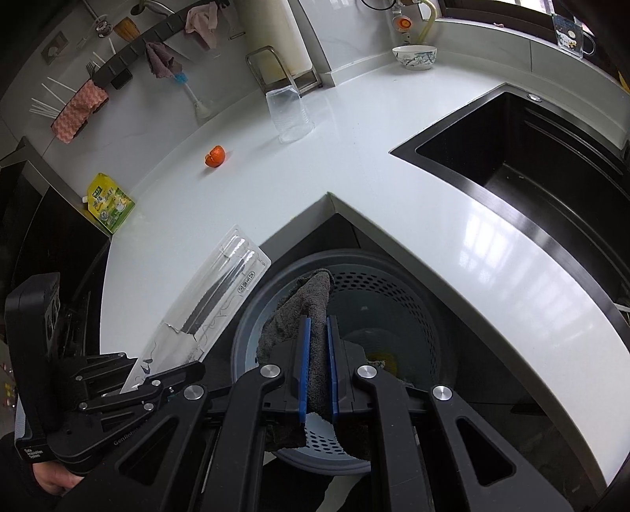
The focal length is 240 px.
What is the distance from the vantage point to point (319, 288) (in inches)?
5.79

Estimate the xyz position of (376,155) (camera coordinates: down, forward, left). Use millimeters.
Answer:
(-141, 274, -75)

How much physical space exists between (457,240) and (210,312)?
215mm

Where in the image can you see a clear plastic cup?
[289,114]

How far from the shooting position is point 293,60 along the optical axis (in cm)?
38.6

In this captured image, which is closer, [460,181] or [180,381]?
[180,381]

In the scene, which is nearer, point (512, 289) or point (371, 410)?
point (371, 410)

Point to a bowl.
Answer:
(414, 56)

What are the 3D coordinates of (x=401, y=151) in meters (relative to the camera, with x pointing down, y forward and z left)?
(-0.145, 0.263, -0.105)

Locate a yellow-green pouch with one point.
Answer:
(108, 203)

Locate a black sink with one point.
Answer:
[532, 166]

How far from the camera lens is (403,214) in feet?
0.707

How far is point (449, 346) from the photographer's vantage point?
20.2cm

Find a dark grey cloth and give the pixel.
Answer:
(299, 307)

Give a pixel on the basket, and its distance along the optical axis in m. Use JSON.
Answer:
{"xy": [414, 303], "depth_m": 0.276}

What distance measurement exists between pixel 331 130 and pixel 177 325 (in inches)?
13.75

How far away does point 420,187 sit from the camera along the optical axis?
0.224m

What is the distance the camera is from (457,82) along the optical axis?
1.078ft

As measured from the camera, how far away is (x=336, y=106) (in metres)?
0.396

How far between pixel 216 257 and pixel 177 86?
66.4 cm

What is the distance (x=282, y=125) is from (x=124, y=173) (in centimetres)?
56.3

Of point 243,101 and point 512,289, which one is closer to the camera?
point 512,289

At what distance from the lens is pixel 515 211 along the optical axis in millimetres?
169
